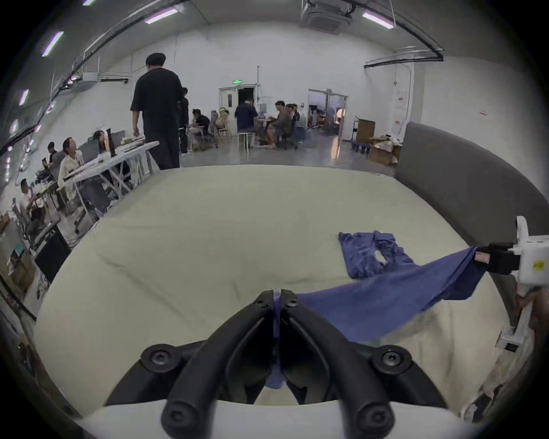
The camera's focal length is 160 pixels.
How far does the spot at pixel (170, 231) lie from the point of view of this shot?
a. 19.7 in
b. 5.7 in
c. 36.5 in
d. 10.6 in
a
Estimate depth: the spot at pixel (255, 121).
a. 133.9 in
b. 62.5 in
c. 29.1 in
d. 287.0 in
a
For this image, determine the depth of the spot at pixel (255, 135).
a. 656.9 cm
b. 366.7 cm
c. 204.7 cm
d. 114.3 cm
b
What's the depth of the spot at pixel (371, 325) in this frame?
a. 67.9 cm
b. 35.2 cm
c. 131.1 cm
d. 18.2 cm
d
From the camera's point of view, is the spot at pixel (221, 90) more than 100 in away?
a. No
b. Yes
b
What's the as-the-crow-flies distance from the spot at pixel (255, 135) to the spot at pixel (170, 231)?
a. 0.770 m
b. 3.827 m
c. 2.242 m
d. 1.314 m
b
